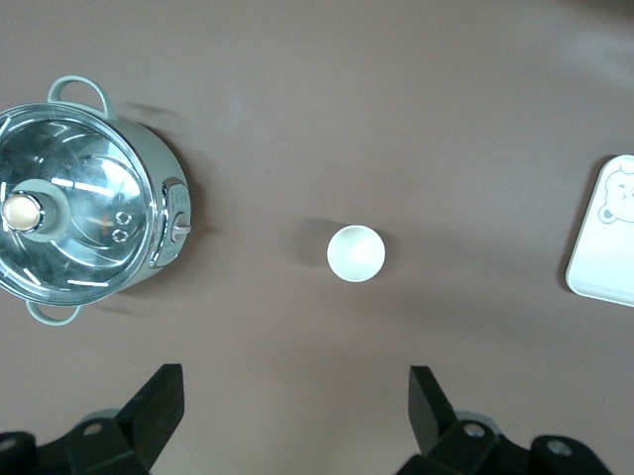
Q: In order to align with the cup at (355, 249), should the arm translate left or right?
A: Right.
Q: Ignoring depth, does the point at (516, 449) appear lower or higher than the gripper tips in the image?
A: Lower.
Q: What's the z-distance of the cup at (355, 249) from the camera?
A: Approximately 51.4 centimetres.
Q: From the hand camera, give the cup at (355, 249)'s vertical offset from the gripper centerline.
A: Up: 2.1 centimetres.
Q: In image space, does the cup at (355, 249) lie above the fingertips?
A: Yes.
